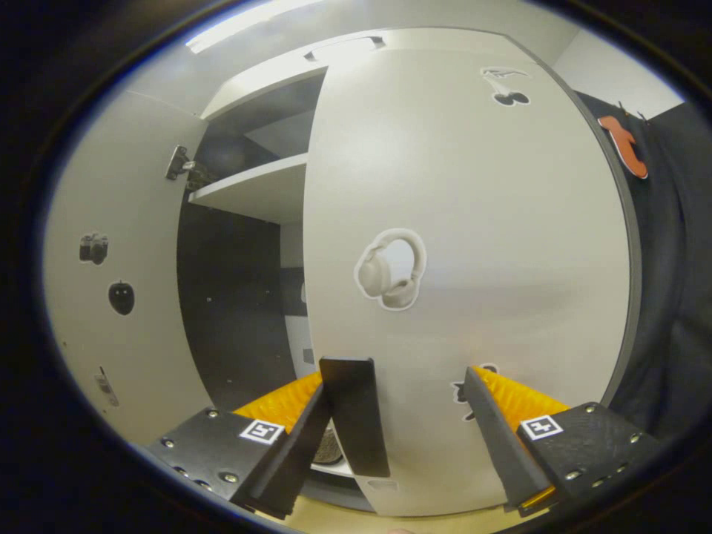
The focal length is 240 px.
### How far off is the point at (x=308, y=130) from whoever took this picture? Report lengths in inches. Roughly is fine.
around 15 in

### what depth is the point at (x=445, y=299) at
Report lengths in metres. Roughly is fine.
around 0.13 m

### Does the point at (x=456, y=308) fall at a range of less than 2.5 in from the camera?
nope

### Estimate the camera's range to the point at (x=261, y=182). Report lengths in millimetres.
around 264 mm

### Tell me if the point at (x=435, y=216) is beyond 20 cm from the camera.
nope

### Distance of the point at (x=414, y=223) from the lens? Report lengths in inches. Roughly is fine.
around 5 in

